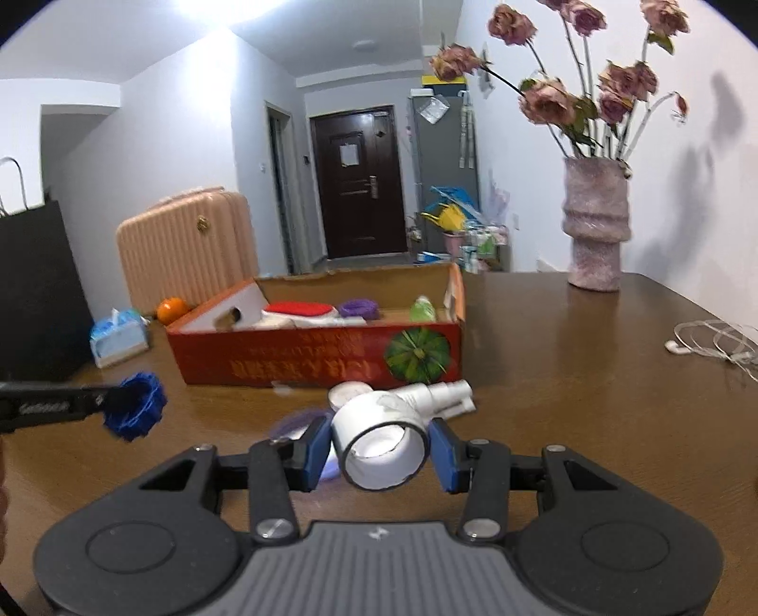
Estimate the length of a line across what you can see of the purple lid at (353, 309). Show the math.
True size: about 5.8 cm
Opposite edges: (338, 309), (378, 309)
Size in pixels = 378 - 338 = 40 px
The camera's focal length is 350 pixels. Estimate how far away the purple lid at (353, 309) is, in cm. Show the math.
Depth = focal length * true size / size in pixels = 350 * 5.8 / 40 = 50.8 cm
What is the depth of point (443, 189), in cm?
263.8
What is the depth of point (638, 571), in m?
0.038
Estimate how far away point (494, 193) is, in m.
2.256
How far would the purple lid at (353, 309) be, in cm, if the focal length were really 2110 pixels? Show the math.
Depth = focal length * true size / size in pixels = 2110 * 5.8 / 40 = 305.9 cm
